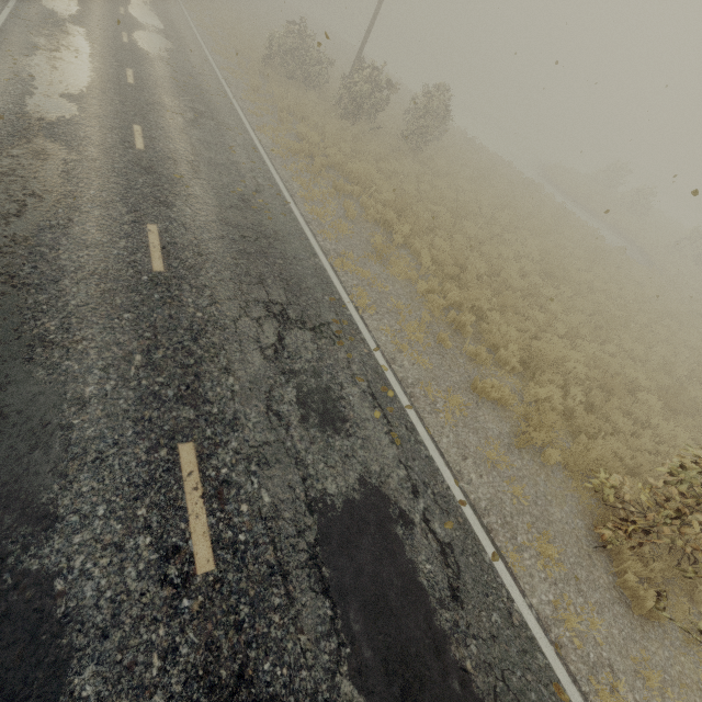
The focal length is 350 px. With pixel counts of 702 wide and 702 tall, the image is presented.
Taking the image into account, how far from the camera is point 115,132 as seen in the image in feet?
30.0

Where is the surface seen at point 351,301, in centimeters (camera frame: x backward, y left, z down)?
(-793, -1, -113)

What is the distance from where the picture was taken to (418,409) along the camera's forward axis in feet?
21.3

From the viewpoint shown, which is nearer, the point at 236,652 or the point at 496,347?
the point at 236,652

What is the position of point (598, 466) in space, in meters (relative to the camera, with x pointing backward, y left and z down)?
(-6.52, -4.59, 2.15)

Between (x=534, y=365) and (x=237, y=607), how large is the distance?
323 inches

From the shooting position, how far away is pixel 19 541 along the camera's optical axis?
334cm

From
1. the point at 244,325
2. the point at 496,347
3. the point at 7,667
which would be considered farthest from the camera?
the point at 496,347

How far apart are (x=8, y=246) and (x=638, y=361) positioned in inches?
638

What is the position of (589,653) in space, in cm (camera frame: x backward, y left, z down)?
(-466, -317, 402)

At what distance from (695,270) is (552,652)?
1064 inches

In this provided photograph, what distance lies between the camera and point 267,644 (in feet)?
11.3

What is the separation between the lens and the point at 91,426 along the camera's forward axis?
422cm

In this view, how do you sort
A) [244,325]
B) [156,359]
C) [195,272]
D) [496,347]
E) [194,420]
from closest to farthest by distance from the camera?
[194,420] → [156,359] → [244,325] → [195,272] → [496,347]

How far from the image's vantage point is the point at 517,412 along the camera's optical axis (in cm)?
741

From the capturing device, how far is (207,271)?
266 inches

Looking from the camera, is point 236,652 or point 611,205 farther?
point 611,205

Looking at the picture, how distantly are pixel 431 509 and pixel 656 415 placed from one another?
25.3 feet

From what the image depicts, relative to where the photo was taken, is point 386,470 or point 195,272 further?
point 195,272

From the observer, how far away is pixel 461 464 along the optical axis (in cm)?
601

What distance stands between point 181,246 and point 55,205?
2.30 meters

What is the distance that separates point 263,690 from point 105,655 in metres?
1.41

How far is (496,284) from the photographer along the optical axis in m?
11.4
